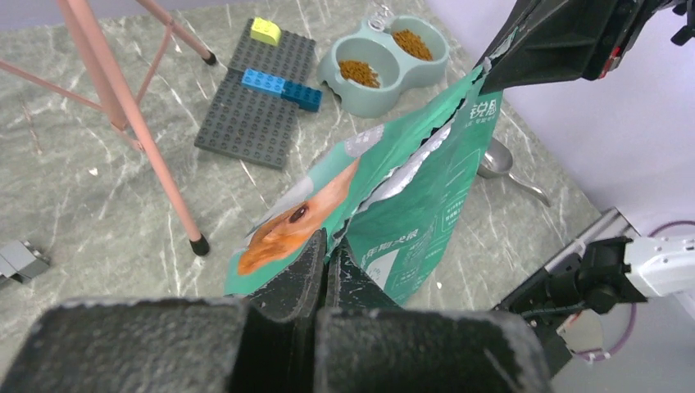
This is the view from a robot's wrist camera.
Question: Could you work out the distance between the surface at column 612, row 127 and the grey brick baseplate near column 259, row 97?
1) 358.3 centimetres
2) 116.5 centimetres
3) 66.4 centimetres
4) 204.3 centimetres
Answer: 3

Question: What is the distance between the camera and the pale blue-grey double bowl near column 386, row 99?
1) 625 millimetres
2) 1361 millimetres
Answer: 1

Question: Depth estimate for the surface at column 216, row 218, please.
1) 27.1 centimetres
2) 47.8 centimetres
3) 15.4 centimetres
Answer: 2

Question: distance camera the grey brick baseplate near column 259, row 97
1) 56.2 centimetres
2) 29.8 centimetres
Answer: 1

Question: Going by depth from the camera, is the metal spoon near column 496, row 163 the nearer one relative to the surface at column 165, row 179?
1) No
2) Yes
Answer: 1

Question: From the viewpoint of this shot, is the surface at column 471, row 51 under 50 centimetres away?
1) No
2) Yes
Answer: 1

